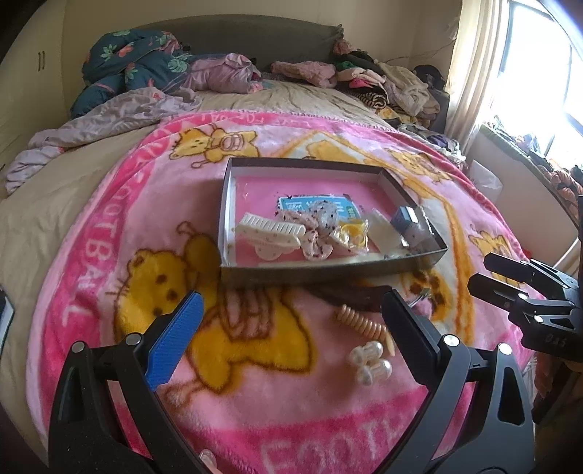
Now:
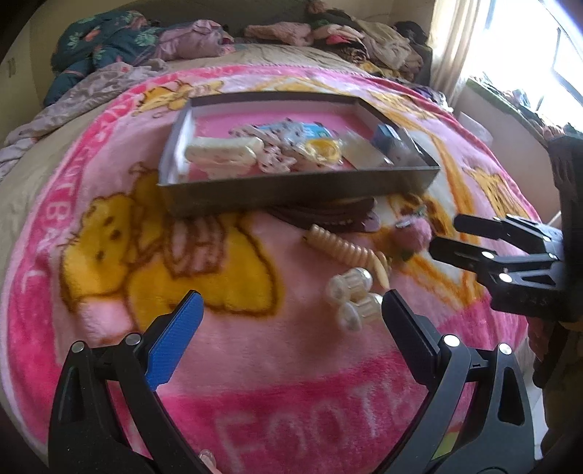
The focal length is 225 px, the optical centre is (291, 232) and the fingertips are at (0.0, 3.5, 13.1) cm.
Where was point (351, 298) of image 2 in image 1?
[367, 363]
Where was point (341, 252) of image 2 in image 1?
[362, 327]
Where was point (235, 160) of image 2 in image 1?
[282, 243]
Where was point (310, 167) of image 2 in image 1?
[342, 252]
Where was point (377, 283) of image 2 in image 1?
[386, 351]
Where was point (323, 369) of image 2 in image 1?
[342, 410]
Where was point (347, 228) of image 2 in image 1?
[367, 307]
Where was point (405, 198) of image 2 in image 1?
[415, 275]
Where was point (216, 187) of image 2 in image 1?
[270, 272]
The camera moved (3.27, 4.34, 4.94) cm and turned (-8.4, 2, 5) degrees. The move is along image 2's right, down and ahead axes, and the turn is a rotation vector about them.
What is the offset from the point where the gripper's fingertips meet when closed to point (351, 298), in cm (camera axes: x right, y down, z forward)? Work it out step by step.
Same point in image 1: (367, 363)
Lens distortion: too large to triangulate
Depth by eye ≈ 14.1 cm
Right of the camera ≈ 4.0 cm
Down from the camera ≈ 4.3 cm
Offset = (right, down, depth) − fingertips = (4.0, 4.3, 14.1) − (0.0, 3.5, 13.1) = (4.0, 0.8, 1.0) cm
Between the fingers? maybe
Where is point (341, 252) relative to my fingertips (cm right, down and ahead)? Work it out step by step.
Same point in image 1: (362, 327)
Lens distortion: too large to triangulate
Depth by eye ≈ 17.0 cm
Right of the camera = (x − centre x) × depth ÷ focal length = (341 − 291) × 17.0 ÷ 225 = 3.8 cm
Down from the camera = (y − centre y) × depth ÷ focal length = (252 − 232) × 17.0 ÷ 225 = 1.5 cm
Offset = (right, down, depth) − fingertips = (3.8, 1.5, 17.0) − (0.0, 3.5, 13.1) = (3.8, -2.0, 3.9) cm
Between the fingers? no
